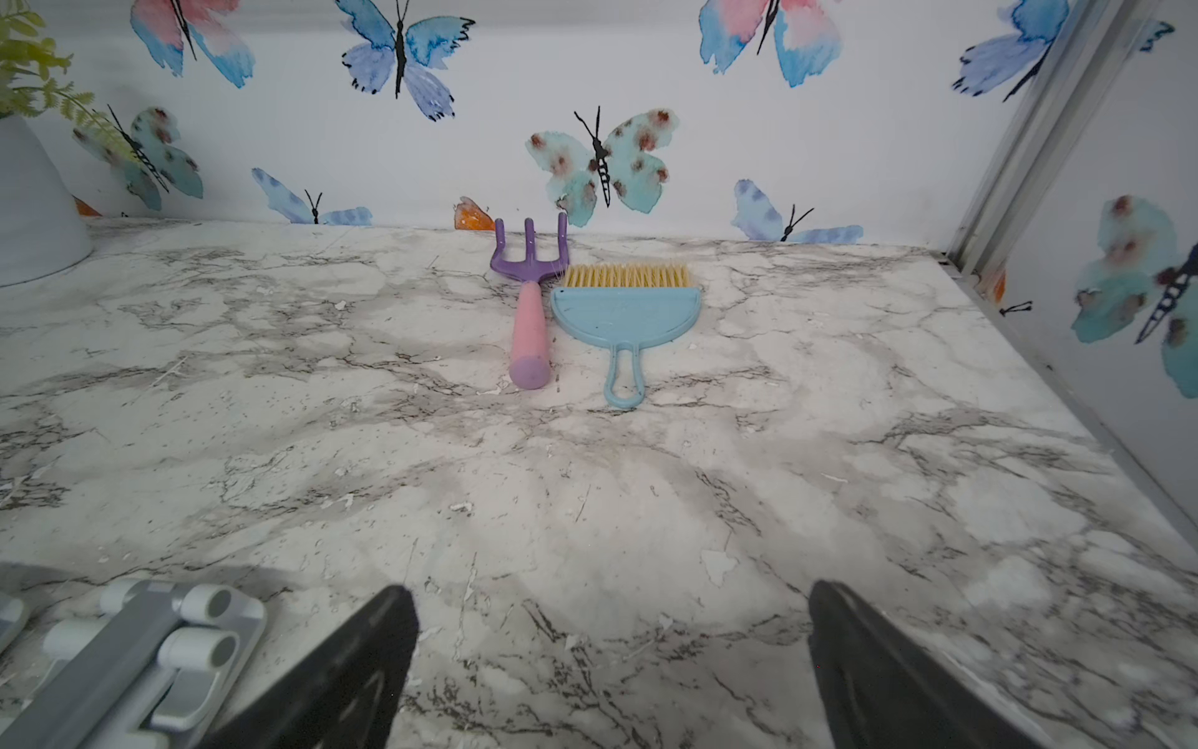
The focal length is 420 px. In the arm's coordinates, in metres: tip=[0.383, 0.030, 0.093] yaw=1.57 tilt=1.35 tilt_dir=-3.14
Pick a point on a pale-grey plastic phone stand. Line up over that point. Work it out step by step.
Pale-grey plastic phone stand: at (147, 666)
Where the gripper would land: (605, 727)
Error right in the image ≈ -0.172 m
Error up in the image ≈ 0.013 m
Image right, in the arm's axes = (cos(yaw), sin(yaw)) = (cos(1.57), sin(1.57)) = (0.001, 1.000)
Image up, in the arm's axes = (-sin(yaw), cos(yaw)) = (-1.000, 0.001)
Move = error right × image right + error up × image up = -0.172 × (0.001, 1.000) + 0.013 × (-1.000, 0.001) = (-0.013, -0.172) m
Goal = tip + move = (0.383, 0.030) + (-0.013, -0.172) = (0.370, -0.142) m
Distance to move = √((-0.013)² + (-0.172)²) = 0.172 m
Lined up before moving (within 0.02 m)? 0.172 ≥ 0.02, so no
